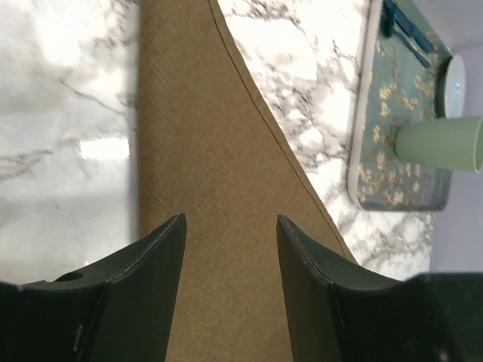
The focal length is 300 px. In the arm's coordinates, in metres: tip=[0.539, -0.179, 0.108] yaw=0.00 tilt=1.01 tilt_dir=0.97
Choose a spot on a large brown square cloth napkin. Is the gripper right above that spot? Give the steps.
Large brown square cloth napkin: pixel (219, 164)
Spot straight below the gripper: (156, 202)
Offset right in the picture ≈ 0.055 m
Offset up in the picture ≈ 0.026 m
Picture right, in the arm's axes = (cos(yaw), sin(yaw)) = (cos(0.00), sin(0.00)) = (1.000, 0.000)
Picture up, in the arm's axes = (-sin(yaw), cos(yaw)) = (0.000, 1.000)
Move = offset right * picture right + offset up * picture up = 0.055 * (1.000, 0.000) + 0.026 * (0.000, 1.000) = (0.055, 0.026) m
Goal = tip + move = (0.539, -0.179) + (0.055, 0.026) = (0.594, -0.153) m
Distance to move = sqrt(0.055^2 + 0.026^2) = 0.061 m
Lined up (within 0.02 m)? 0.061 >= 0.02, so no
